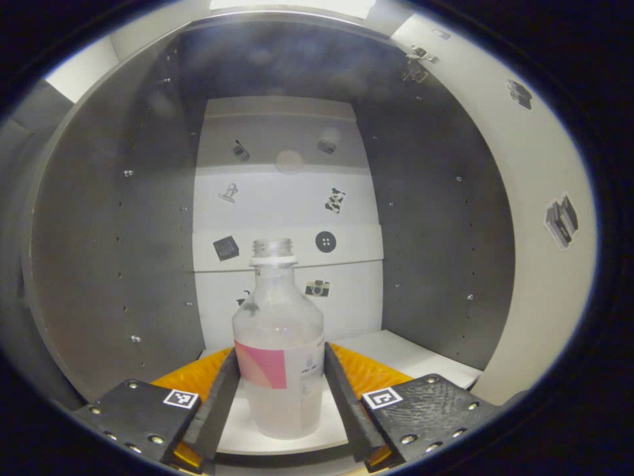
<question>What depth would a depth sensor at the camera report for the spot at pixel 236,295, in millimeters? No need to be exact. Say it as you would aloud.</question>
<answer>Three hundred fifty millimetres.</answer>
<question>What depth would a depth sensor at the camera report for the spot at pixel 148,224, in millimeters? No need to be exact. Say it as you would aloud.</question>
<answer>One hundred seventy-seven millimetres.</answer>
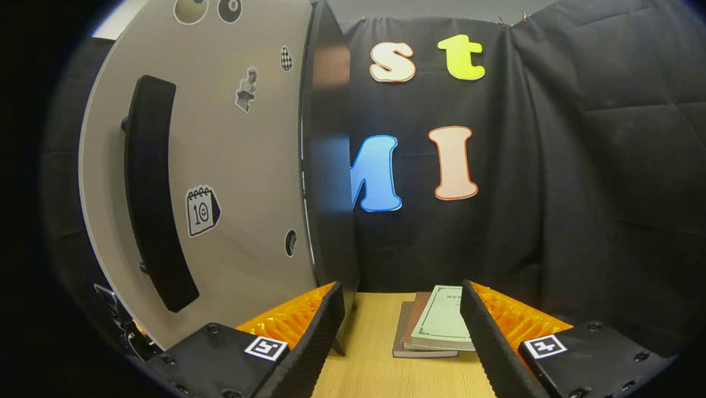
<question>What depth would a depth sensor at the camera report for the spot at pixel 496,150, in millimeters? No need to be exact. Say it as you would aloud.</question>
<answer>Seven hundred thirty-eight millimetres.</answer>
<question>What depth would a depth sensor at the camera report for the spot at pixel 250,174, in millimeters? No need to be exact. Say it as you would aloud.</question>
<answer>Two hundred fifty-one millimetres.</answer>
